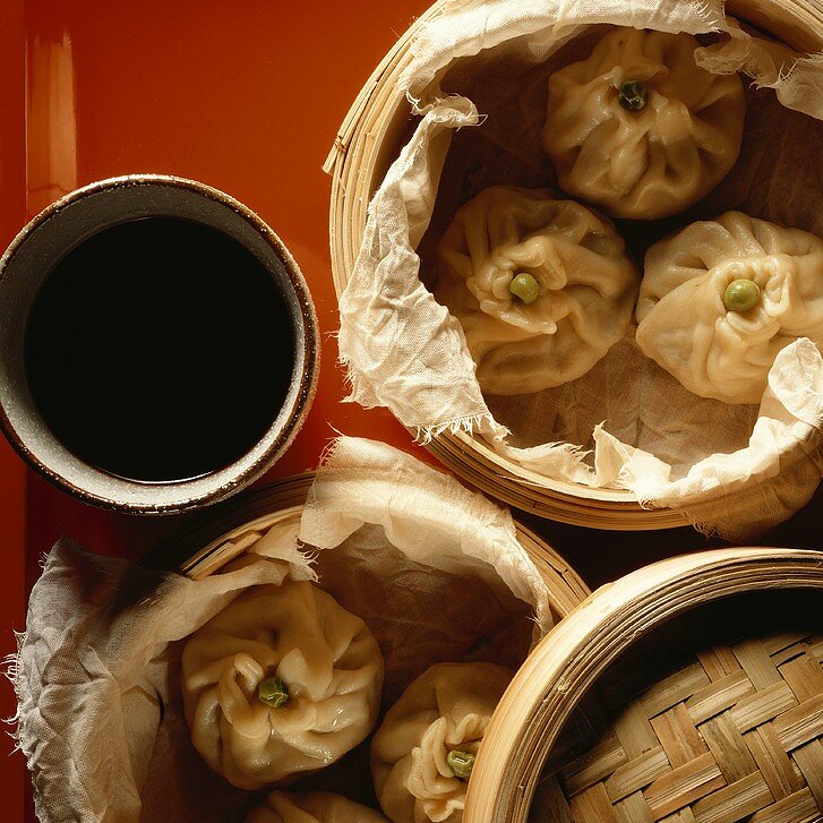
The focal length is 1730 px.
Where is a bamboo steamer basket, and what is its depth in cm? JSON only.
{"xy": [395, 126], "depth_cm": 48.1}
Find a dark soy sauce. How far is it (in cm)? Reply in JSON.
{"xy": [159, 351], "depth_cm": 47.0}
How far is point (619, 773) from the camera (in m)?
0.432
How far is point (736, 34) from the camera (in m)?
0.481
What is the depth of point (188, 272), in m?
0.469
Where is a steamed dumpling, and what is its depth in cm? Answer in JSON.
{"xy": [752, 308], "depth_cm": 49.6}
